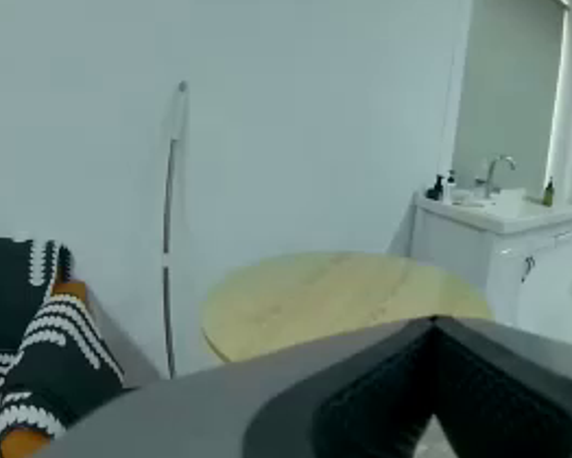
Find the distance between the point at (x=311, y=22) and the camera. 107.2 centimetres
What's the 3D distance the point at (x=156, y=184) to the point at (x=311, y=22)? 75.2 centimetres
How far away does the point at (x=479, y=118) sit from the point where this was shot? 159.8 centimetres
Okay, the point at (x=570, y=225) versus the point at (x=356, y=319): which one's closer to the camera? the point at (x=356, y=319)
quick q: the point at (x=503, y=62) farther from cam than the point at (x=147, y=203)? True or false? true
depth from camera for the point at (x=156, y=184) 109.9 centimetres
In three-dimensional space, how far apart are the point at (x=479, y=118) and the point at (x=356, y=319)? 158.9 centimetres
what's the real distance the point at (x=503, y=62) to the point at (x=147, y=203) 202.1 centimetres
